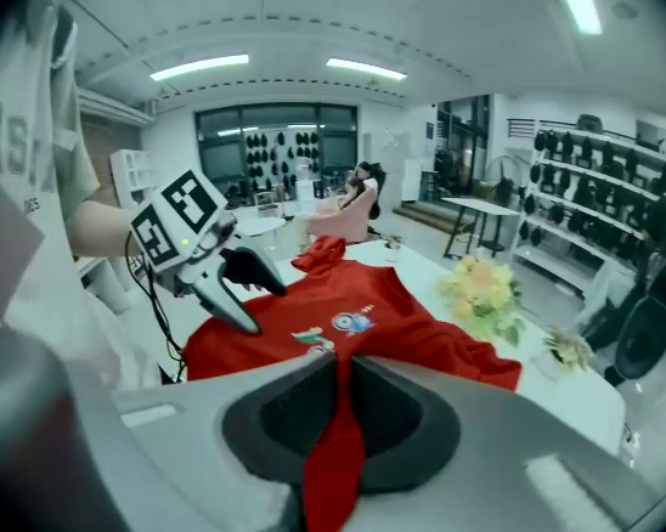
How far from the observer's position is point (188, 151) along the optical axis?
8.919ft

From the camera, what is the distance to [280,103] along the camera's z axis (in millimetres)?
3096

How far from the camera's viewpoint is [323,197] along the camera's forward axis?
4.22 m

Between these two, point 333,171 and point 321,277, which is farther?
point 333,171

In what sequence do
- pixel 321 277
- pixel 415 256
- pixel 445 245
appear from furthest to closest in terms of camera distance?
pixel 445 245 > pixel 415 256 > pixel 321 277

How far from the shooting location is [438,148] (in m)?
4.23

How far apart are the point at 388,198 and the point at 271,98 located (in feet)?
11.06

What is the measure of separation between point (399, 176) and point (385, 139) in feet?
3.02

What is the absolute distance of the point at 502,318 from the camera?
246mm

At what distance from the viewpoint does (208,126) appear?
2.82 m

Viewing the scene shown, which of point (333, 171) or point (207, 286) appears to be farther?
point (333, 171)

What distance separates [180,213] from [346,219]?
175.1 cm

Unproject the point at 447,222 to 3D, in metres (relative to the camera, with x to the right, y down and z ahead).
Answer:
(2.158, -0.816, 3.048)

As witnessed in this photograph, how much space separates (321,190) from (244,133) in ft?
6.94

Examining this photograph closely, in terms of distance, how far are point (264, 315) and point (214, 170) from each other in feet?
14.16

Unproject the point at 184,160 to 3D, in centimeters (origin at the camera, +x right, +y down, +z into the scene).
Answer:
(-291.6, -202.2, 273.9)

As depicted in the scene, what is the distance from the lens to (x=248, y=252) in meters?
0.24

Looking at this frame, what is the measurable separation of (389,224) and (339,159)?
6.636ft

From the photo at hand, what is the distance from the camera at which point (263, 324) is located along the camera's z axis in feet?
1.05

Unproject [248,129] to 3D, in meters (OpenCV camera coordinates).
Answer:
(-1.801, -2.852, 3.152)

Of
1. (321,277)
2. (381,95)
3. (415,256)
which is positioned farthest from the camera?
(381,95)

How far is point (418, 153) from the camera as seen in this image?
409.1 cm

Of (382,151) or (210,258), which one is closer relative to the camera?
(210,258)
